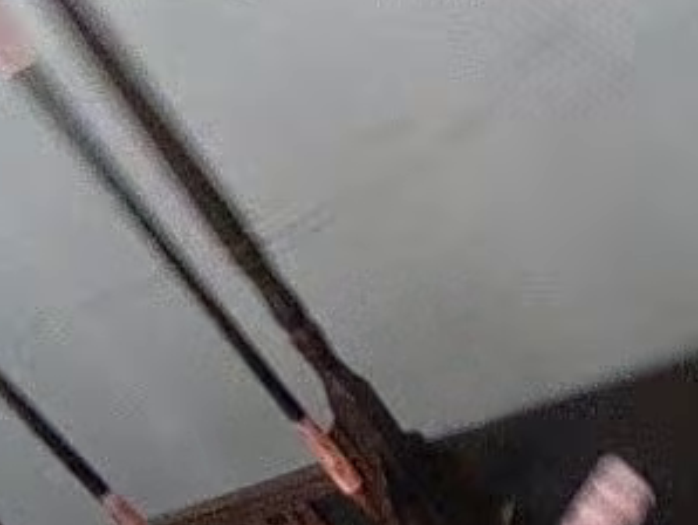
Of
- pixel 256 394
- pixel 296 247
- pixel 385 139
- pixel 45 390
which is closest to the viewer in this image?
pixel 385 139

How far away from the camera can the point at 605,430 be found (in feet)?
1.539

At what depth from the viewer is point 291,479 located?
1.297 feet

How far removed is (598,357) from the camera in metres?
0.506

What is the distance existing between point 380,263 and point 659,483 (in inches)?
7.79

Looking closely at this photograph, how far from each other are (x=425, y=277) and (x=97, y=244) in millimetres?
201

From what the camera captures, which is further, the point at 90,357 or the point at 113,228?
the point at 90,357

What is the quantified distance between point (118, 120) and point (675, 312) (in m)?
0.316

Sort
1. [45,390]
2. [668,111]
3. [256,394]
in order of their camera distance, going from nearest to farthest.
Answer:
1. [668,111]
2. [256,394]
3. [45,390]

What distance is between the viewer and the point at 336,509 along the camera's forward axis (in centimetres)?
40.6

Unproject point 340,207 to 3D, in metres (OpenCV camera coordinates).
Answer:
(-0.003, -0.029, 0.512)

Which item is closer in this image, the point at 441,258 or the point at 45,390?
the point at 441,258

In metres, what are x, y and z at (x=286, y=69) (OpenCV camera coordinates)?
(-0.029, -0.094, 0.480)

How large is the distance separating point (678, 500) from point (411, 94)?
0.232m

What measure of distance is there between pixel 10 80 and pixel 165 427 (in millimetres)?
242

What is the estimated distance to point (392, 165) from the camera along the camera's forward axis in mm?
488

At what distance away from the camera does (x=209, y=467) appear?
2.149 feet

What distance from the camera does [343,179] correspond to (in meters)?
0.503

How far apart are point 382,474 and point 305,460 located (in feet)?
0.875

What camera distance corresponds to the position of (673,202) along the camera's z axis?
0.449 meters

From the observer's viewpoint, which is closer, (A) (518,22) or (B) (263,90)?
(A) (518,22)

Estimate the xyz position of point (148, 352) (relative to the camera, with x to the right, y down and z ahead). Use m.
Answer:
(-0.127, 0.059, 0.613)

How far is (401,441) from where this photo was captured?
371 millimetres
